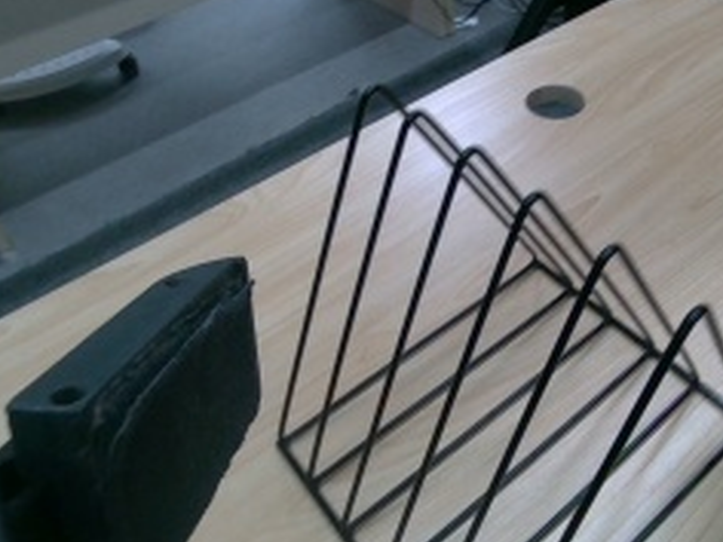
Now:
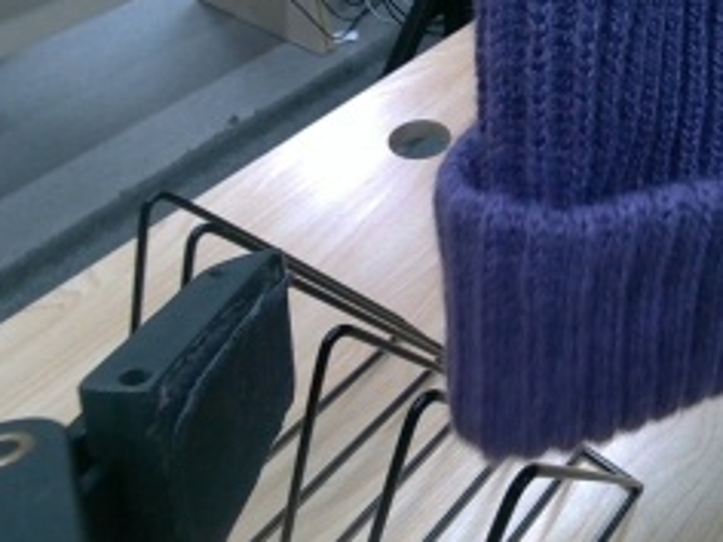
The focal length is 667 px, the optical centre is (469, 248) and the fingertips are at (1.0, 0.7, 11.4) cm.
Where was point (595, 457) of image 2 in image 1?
[710, 394]
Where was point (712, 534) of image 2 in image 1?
out of view
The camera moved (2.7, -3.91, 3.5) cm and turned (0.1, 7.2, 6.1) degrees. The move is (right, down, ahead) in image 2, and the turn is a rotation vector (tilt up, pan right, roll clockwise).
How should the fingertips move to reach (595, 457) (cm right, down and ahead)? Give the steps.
Match in image 1: (710, 394)
Lens distortion: small
Without the rotation = (710, 394) rotated by (-0.1, -7.2, -6.1) degrees = (633, 369)
Disparity in y = 369 - 457 = -88 px
Pixels from centre = 369 - 248 = 121 px
Depth = (focal length · move down - pixels from centre · move ahead) / disparity = (667 · (-3.91) - 121 · 3.5) / (-88) = (-2607.97 - 423.5) / (-88) = -3031.47 / (-88) = 34.4 cm
Right of the camera = (x - centre x) · depth / focal length = (595 - 469) · 34.4 / 667 = 6.5 cm
Down from the camera = (y - centre y) · depth / focal length = (457 - 248) · 34.4 / 667 = 10.8 cm
Offset = (right, down, depth) - fingertips = (6.5, 10.8, 34.4) - (1.0, 0.7, 11.4) = (5.5, 10.1, 23.0) cm
Between the fingers? no
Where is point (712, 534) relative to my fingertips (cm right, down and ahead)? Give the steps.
Match in image 1: out of view, so can't triangulate
Estimated depth ≈ 30.8 cm
Right of the camera = (x - centre x) · depth / focal length = (712 - 469) · 30.8 / 667 = 11.2 cm
Down from the camera = (y - centre y) · depth / focal length = (534 - 248) · 30.8 / 667 = 13.2 cm
Offset = (right, down, depth) - fingertips = (11.2, 13.2, 30.8) - (1.0, 0.7, 11.4) = (10.2, 12.5, 19.4) cm
Between the fingers? no
